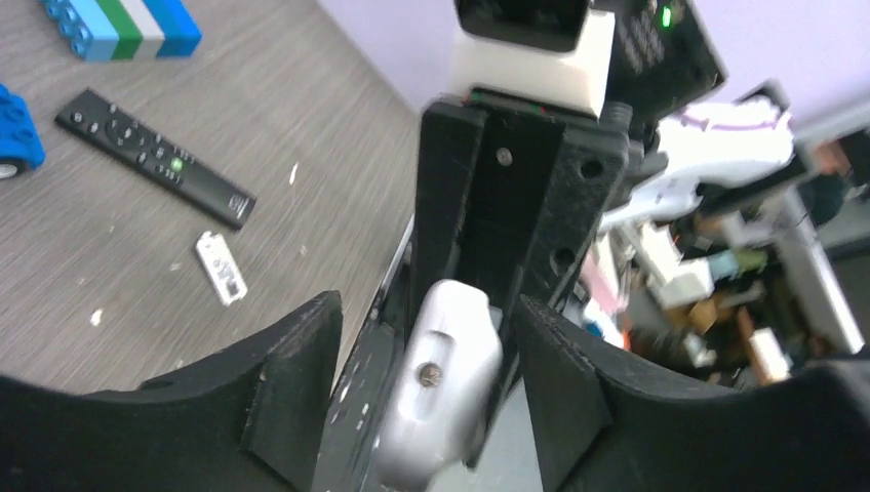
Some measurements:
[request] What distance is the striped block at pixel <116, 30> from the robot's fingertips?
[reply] About 381 millimetres straight-line.
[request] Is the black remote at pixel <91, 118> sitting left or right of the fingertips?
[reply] The black remote at pixel <91, 118>? left.
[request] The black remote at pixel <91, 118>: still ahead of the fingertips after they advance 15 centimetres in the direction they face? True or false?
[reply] true
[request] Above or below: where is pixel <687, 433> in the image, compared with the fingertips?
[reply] Pixel <687, 433> appears below the fingertips in the image.
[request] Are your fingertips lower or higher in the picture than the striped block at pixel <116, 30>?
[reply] The fingertips are lower in the picture.
